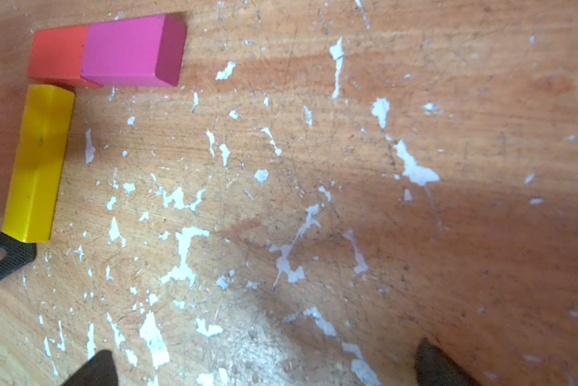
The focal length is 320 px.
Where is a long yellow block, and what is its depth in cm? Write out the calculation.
Location: (43, 129)
Endpoints: (15, 159), (62, 168)
Span in the image = √((62 - 15)² + (168 - 159)²) = 48 px
True span ≈ 2.9 cm
Distance from the camera = focal length · true span / span in the image = 320 · 2.9 / 48 = 19.3 cm
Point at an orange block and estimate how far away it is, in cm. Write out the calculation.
Location: (58, 45)
Endpoints: (58, 27), (64, 85)
Span in the image = √((64 - 58)² + (85 - 27)²) = 58 px
True span ≈ 3.5 cm
Distance from the camera = focal length · true span / span in the image = 320 · 3.5 / 58 = 19.3 cm
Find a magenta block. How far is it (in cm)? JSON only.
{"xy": [133, 49], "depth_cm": 15.9}
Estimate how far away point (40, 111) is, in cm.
19.8
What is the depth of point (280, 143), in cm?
13.2
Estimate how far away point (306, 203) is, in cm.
12.4
